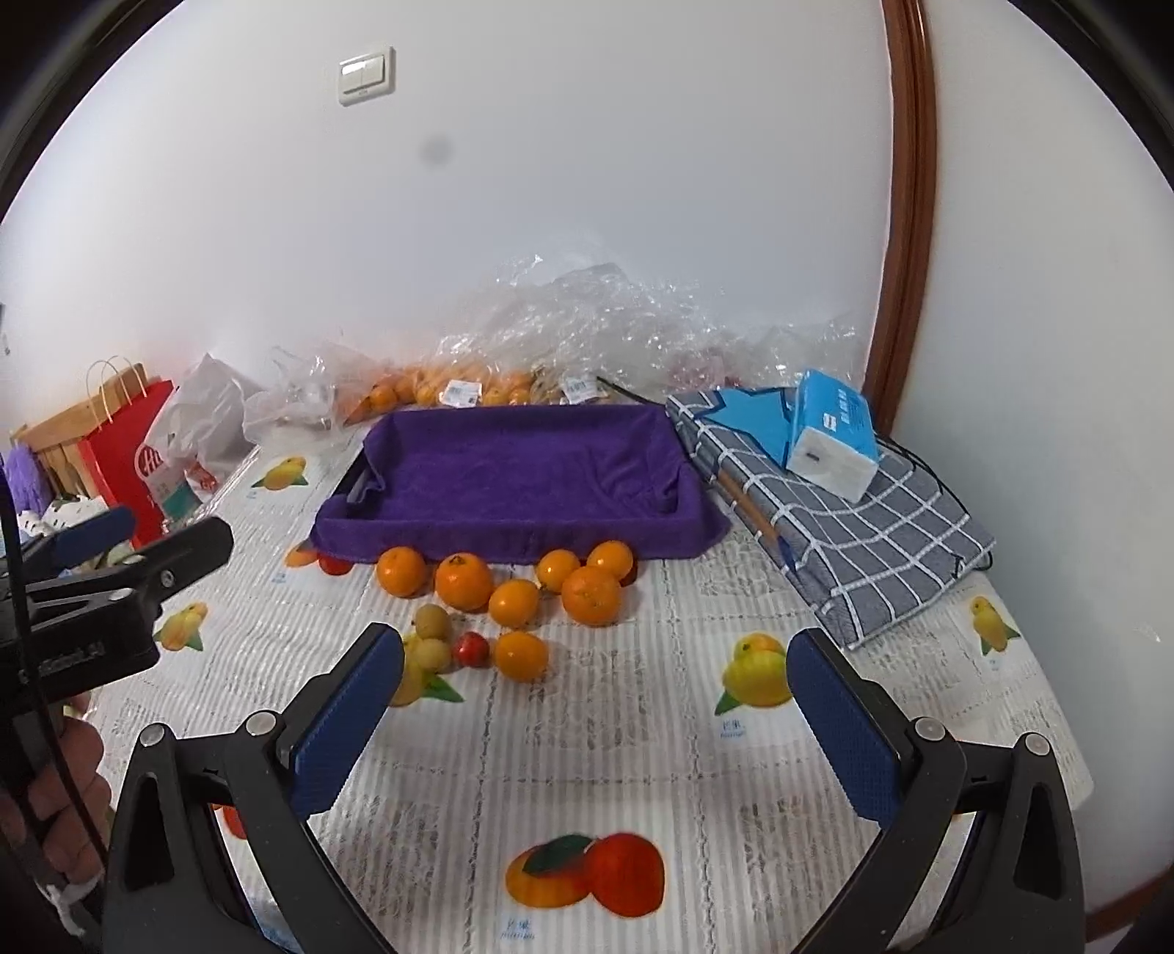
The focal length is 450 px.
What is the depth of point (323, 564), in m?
0.34
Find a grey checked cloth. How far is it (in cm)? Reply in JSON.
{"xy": [874, 561], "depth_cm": 32.3}
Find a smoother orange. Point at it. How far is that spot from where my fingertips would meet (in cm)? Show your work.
Where the fingertips would meet: at (599, 624), depth ≈ 12.9 cm
Smoother orange: at (462, 574), depth ≈ 30.5 cm
Forward = object depth - fingertip depth = 30.5 - 12.9 = 17.6 cm
Right of the fingertips ≈ -9.4 cm
Down from the fingertips ≈ 1.6 cm
Straight-line distance = sqrt(forward^2 + right^2 + down^2) = sqrt(17.6^2 + (-9.4)^2 + 1.6^2) = 20.0 cm
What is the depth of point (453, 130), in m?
0.44
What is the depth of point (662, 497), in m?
0.39
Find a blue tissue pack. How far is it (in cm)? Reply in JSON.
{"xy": [833, 442], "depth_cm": 37.8}
